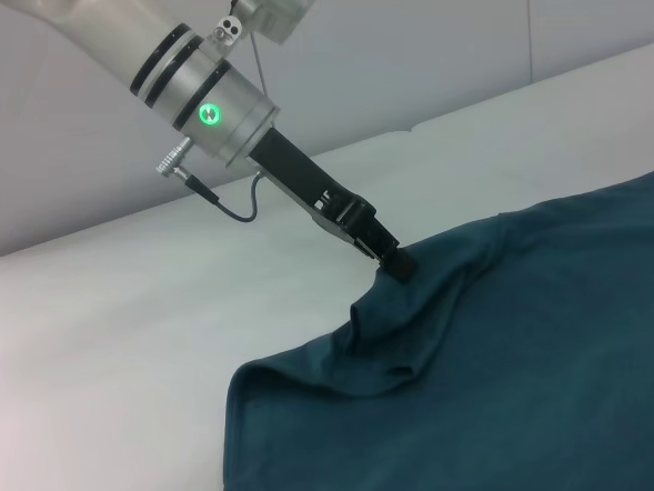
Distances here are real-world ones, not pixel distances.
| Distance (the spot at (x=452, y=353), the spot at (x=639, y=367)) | 109 mm |
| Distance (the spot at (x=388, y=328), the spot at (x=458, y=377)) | 63 mm |
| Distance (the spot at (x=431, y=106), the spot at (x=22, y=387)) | 604 mm |
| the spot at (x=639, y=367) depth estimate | 392 mm |
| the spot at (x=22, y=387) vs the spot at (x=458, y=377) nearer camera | the spot at (x=458, y=377) |
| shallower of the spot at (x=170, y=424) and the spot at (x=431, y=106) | the spot at (x=170, y=424) |
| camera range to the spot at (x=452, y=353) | 436 mm |
